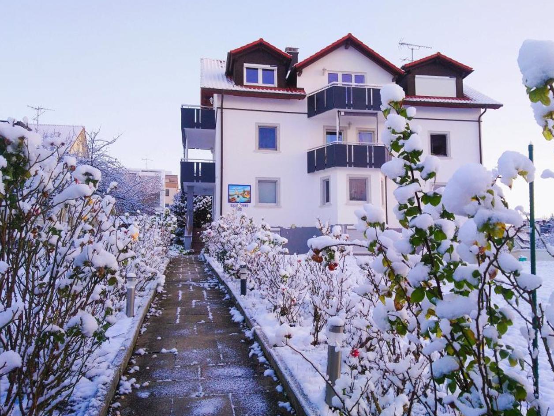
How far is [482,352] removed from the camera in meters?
1.94

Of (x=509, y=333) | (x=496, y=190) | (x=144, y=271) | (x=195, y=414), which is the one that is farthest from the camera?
(x=144, y=271)

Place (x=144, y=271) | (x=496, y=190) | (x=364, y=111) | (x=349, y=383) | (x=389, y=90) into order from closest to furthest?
(x=496, y=190)
(x=389, y=90)
(x=349, y=383)
(x=144, y=271)
(x=364, y=111)

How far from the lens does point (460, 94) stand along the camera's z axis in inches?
802

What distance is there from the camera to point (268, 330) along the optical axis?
19.3 ft

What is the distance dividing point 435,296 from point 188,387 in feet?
10.1

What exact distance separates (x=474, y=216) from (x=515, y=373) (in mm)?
787

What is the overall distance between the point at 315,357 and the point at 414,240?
288 cm

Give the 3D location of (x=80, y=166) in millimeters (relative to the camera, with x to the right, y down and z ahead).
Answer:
(-1489, -316, 3490)

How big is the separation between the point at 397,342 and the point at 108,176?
62.5 feet

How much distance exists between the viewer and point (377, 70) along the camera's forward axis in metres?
20.1

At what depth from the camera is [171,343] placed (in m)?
5.86

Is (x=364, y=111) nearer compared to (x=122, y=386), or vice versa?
(x=122, y=386)

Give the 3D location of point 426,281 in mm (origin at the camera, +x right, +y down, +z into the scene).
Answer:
(732, 355, 2109)

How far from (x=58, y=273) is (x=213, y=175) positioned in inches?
661

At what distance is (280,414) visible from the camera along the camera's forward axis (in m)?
3.74

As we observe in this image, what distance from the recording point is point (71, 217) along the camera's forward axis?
11.9 feet

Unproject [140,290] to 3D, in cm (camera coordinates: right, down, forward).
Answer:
(-263, 160, 886)

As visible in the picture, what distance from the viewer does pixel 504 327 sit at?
193 cm

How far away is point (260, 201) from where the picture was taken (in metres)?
19.0

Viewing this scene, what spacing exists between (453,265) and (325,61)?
62.9 feet

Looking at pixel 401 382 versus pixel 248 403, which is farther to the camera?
pixel 248 403
